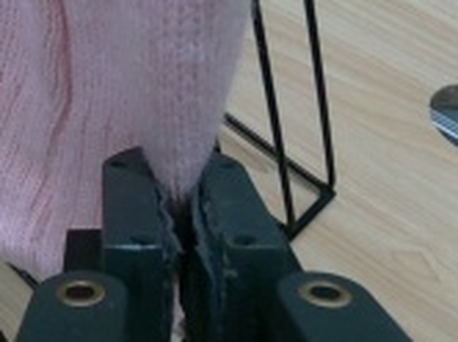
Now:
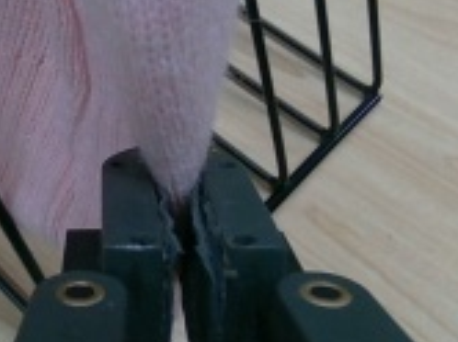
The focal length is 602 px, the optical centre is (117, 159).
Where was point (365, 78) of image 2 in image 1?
[321, 174]
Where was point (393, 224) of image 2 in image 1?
hidden
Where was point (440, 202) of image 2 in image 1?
[383, 294]
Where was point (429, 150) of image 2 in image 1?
[376, 244]
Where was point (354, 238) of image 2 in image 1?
hidden
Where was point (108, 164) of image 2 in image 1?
on the gripper
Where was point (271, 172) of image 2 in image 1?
hidden
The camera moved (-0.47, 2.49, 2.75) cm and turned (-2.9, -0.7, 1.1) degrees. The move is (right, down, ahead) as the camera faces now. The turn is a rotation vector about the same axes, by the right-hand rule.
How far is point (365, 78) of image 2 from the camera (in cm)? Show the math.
Same point in image 1: (321, 174)
Lens distortion: small
Without the rotation = (321, 174) rotated by (2.9, 0.7, -1.1) degrees = (329, 140)
Parallax in y = 140 - 78 = 62 px
Pixels from centre = 140 - 159 = -19 px
Depth = (focal length * move down - pixels from centre * move ahead) / parallax = (602 * 2.49 - (-19) * 2.75) / 62 = (1498.98 - (-52.25)) / 62 = 1551.23 / 62 = 25.0 cm
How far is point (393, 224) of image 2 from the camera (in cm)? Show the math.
Same point in image 1: hidden, so can't triangulate
Depth by eye ~ 21.1 cm
